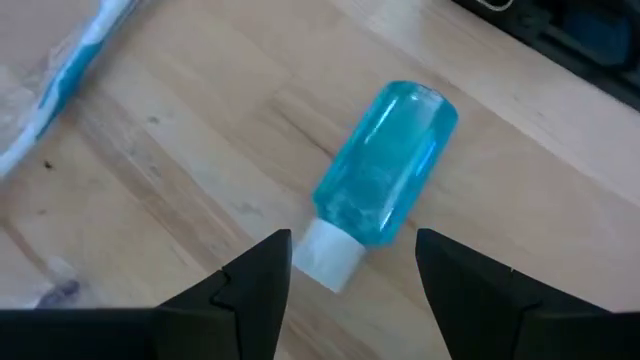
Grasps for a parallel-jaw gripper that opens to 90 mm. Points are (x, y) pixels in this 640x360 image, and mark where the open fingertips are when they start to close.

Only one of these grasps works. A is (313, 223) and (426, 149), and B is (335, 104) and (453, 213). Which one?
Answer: B

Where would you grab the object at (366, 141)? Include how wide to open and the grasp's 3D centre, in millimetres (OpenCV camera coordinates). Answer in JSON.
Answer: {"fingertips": [[313, 151], [434, 220]], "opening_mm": 59, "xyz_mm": [21, 1, 138]}

